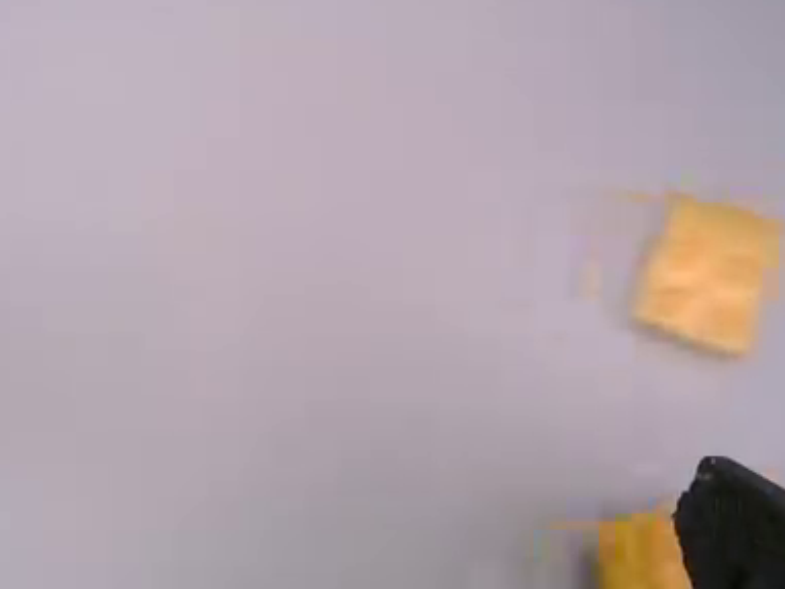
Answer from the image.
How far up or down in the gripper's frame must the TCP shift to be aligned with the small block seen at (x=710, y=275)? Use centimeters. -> down 5.5
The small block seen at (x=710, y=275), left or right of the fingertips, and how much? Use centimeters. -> right 13.1
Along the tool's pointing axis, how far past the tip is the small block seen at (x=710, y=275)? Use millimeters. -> 144
